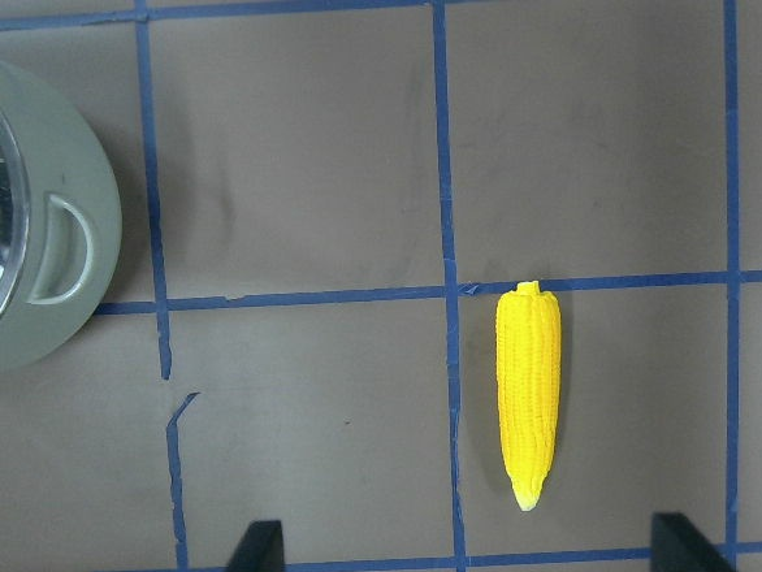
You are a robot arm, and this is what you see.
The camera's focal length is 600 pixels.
How far forward of the tool tip is the lid, along the tool axis? Give it in centimeters.
About 21.7 cm.
Aligning with the lid. Lateral correction? Vertical correction? Give it in centimeters.
Left: 26.1 cm / up: 12.2 cm.
